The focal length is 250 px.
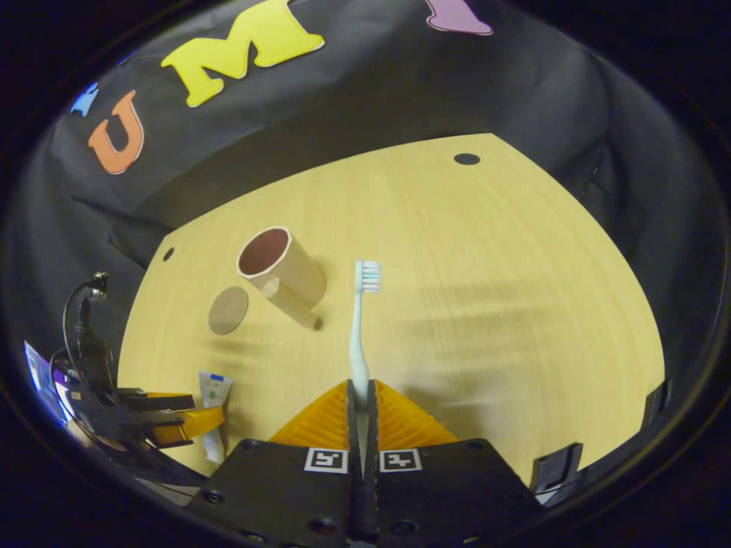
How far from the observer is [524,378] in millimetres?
181

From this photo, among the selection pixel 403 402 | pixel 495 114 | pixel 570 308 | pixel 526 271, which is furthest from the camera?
pixel 495 114

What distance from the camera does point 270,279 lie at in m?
0.243

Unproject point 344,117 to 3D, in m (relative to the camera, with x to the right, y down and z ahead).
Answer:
(-0.046, -0.397, 0.440)

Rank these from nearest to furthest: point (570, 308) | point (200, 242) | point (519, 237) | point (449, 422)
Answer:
point (449, 422)
point (570, 308)
point (519, 237)
point (200, 242)

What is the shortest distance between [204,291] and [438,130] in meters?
0.665

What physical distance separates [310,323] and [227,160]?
549 mm

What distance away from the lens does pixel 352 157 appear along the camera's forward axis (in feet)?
1.800

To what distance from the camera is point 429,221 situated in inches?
13.82

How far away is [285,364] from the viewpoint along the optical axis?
0.266m

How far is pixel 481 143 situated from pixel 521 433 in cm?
62.0

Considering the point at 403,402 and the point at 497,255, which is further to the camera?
the point at 497,255

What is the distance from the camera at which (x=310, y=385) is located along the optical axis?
0.242 m

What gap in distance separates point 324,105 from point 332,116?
0.039 m

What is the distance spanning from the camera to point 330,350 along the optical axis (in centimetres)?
26.4

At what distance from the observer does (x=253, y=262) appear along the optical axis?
285mm

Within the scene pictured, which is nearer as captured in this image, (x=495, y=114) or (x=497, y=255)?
(x=497, y=255)

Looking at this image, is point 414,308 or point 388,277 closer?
point 414,308

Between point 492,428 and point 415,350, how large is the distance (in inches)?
4.94

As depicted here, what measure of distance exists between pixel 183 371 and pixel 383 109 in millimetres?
709

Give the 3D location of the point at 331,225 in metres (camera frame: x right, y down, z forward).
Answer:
(-0.058, -0.094, 0.410)

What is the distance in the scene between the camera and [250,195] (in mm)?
602

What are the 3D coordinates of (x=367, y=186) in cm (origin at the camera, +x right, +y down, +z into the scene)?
(0.4, -19.9, 45.8)
